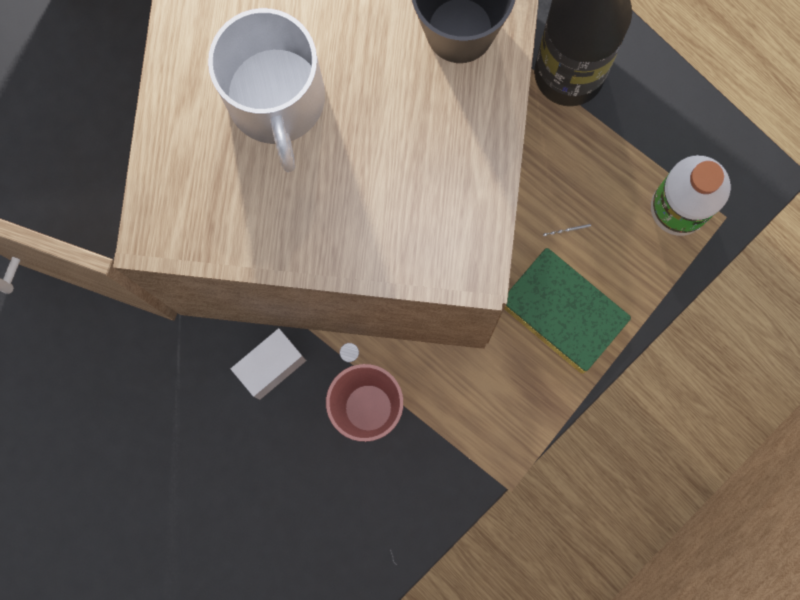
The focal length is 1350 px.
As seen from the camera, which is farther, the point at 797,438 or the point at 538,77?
the point at 797,438

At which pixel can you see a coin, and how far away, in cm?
(349, 352), 140.3 cm

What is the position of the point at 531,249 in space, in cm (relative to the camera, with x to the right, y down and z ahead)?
(13.8, -5.3, 141.7)

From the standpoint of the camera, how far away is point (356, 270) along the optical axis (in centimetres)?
110.4

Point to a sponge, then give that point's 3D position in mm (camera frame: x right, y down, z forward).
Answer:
[565,311], at (168, 12, 1372)

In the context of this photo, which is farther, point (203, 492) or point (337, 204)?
point (203, 492)

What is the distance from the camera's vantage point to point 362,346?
140.6cm

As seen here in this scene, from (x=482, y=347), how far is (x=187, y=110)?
0.427 meters

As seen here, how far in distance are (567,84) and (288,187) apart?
15.02 inches

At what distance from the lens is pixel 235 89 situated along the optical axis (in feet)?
3.681

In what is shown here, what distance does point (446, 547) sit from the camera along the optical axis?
4.517 feet

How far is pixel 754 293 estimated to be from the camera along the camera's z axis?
2.119m

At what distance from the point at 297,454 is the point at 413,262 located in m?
0.364

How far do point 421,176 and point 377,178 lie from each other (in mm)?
36

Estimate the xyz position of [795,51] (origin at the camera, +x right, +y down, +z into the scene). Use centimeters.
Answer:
(63.4, -39.8, 217.2)

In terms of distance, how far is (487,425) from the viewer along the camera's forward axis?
1.392 meters

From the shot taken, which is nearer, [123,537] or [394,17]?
[394,17]

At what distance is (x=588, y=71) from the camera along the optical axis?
131.7 centimetres

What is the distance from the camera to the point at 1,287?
1.304 meters
